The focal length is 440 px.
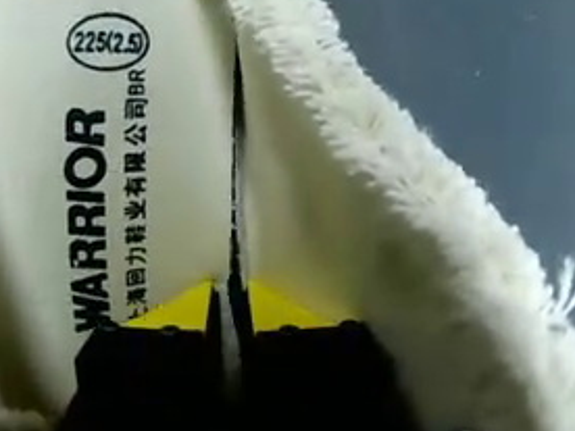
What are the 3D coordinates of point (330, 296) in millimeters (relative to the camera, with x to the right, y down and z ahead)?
(9, 18, 93)

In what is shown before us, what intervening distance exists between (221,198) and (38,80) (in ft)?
0.15

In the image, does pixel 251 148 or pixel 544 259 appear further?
pixel 544 259

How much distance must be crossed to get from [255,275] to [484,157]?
3.15 inches

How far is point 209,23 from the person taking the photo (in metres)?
0.08

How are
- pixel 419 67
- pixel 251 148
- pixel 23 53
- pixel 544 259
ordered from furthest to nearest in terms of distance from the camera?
1. pixel 544 259
2. pixel 419 67
3. pixel 251 148
4. pixel 23 53

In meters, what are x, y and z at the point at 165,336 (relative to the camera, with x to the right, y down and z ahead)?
(-0.022, 0.024, 0.080)

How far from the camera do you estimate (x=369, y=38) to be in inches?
4.44

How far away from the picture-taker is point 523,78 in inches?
4.98

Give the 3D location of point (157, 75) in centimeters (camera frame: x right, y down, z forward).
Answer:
(-2.6, -2.8, 8.4)

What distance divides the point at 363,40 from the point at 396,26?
0.01m

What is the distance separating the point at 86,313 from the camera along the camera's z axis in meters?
0.09

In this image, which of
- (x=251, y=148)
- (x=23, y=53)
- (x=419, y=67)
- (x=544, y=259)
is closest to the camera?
(x=23, y=53)

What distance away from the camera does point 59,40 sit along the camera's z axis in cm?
7.4

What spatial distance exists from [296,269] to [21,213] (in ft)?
0.20

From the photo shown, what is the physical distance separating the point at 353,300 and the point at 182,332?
0.111 feet

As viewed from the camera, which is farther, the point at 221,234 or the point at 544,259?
the point at 544,259

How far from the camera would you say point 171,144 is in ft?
0.29

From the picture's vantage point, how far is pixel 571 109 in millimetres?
134

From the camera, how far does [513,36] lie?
12.2 cm

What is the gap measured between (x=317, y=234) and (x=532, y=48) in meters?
0.10

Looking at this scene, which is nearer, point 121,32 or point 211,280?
point 121,32

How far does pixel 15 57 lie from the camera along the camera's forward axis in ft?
0.23
